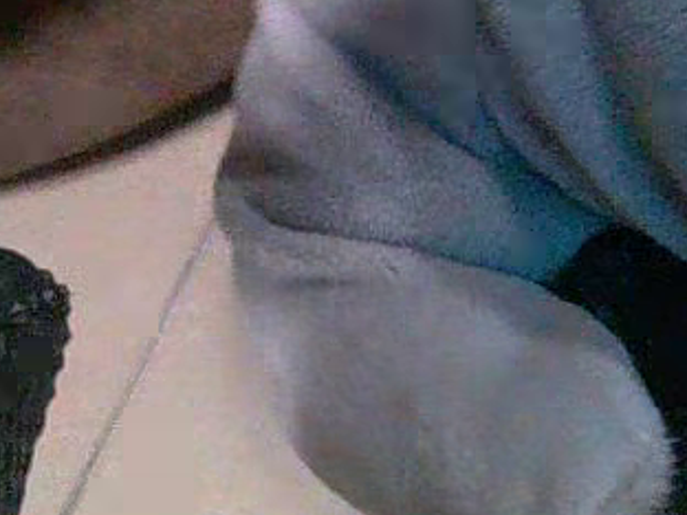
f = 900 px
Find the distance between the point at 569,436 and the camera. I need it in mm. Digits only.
81
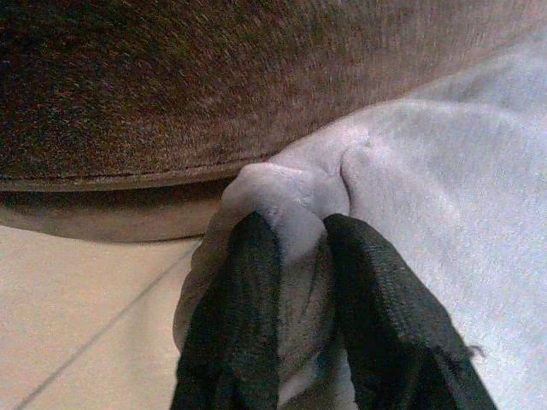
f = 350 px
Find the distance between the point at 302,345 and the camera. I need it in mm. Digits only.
82
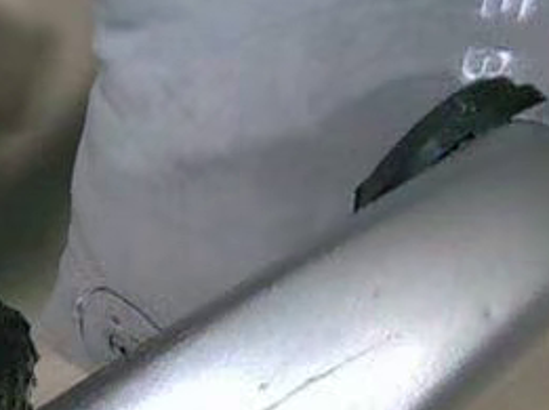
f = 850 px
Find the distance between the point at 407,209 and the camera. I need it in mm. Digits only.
226
